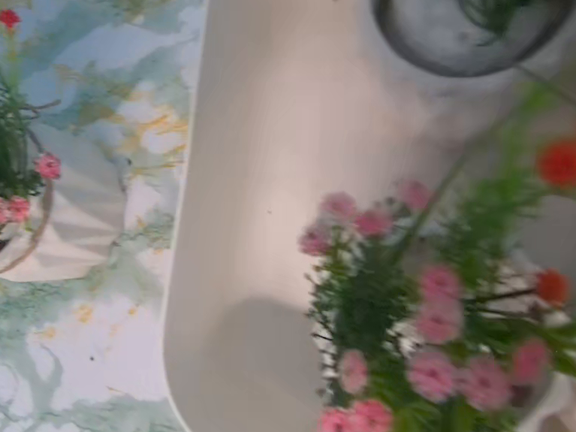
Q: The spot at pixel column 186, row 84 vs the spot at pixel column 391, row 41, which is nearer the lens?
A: the spot at pixel column 391, row 41
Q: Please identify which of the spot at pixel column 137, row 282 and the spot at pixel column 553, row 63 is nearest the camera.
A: the spot at pixel column 553, row 63
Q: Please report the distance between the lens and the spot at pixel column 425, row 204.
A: 153 mm
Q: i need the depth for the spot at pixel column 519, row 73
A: 204 mm
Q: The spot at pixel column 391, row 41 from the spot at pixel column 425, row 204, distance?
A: 93 mm
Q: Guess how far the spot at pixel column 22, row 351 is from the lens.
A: 322 mm
